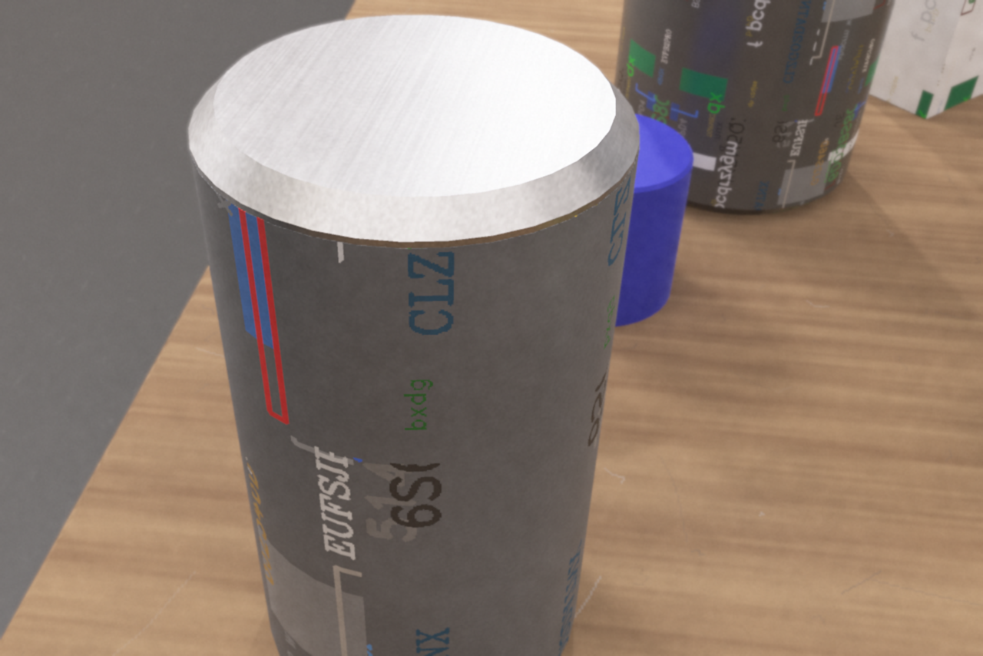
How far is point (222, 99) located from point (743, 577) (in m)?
0.158

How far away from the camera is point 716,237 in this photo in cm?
34.4

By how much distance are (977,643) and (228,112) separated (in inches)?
7.50

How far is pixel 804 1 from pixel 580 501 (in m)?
0.191

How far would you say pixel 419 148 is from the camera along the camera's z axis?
0.449 ft

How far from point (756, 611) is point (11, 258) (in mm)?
1481

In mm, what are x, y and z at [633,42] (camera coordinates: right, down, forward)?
(47, -95, 341)

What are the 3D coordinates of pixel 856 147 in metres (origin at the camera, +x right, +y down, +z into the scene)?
(0.141, -0.070, 0.398)

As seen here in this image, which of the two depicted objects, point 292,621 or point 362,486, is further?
point 292,621

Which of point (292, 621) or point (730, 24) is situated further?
point (730, 24)

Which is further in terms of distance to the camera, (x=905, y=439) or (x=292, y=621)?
(x=905, y=439)

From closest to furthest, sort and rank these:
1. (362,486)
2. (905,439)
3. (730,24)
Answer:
1. (362,486)
2. (905,439)
3. (730,24)

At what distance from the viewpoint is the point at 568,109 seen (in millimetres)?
147

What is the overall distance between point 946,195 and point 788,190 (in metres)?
0.070

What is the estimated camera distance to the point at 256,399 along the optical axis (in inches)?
6.17

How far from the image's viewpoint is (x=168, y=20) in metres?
2.179

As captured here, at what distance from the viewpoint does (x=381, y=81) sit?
15.2 cm

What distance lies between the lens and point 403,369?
0.458 feet

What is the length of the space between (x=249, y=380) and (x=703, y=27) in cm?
21.4

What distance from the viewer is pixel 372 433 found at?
14.8 cm

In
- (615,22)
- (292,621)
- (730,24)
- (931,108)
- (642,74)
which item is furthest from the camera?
(615,22)

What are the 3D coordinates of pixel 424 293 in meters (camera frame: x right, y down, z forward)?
(-0.009, -0.004, 0.132)

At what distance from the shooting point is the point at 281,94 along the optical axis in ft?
0.485
